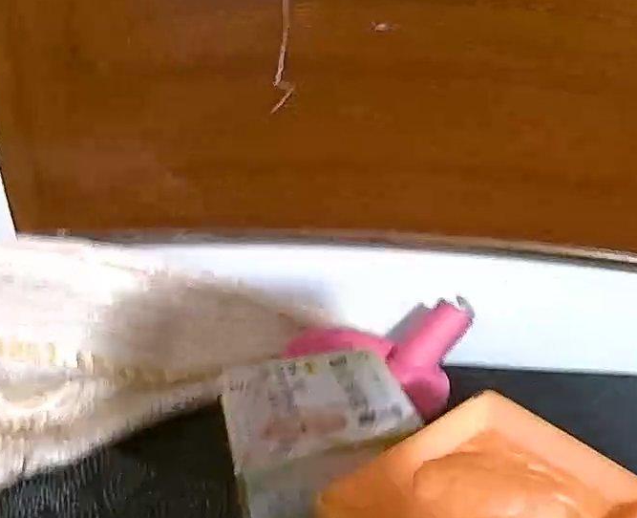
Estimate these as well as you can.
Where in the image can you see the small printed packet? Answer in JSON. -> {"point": [296, 432]}
